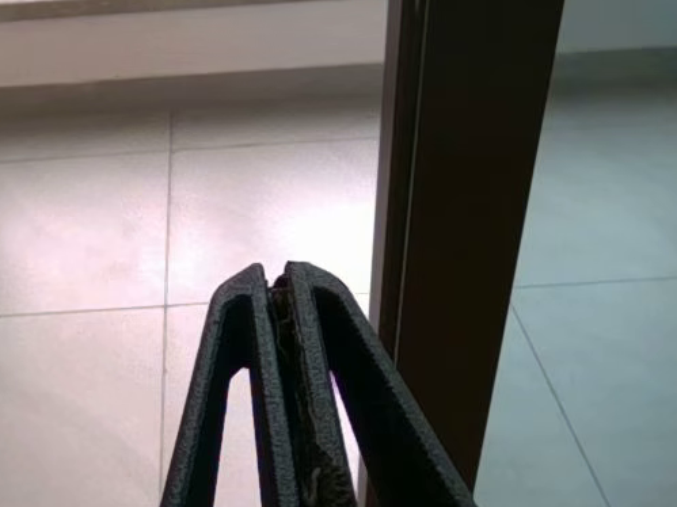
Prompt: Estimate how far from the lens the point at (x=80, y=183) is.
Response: 1.7 m

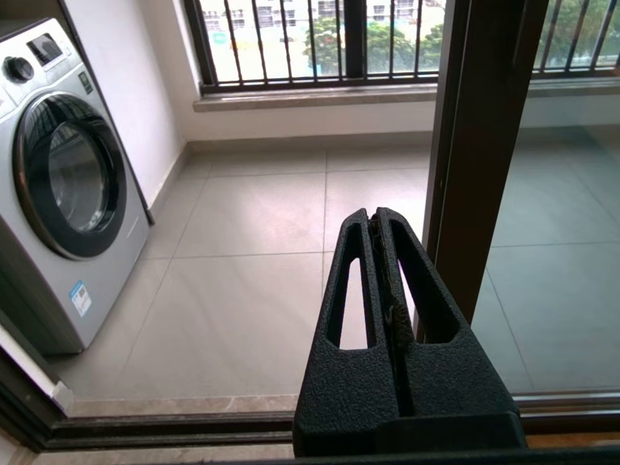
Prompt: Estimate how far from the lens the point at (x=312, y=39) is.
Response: 1.8 m

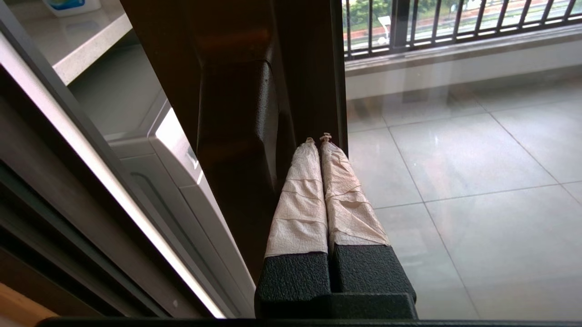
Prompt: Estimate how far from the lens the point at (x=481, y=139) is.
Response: 1.5 m

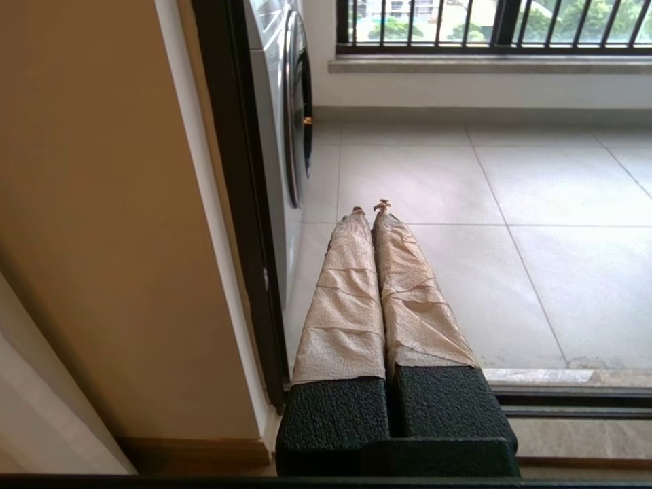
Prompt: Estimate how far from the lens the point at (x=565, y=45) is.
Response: 1.8 m

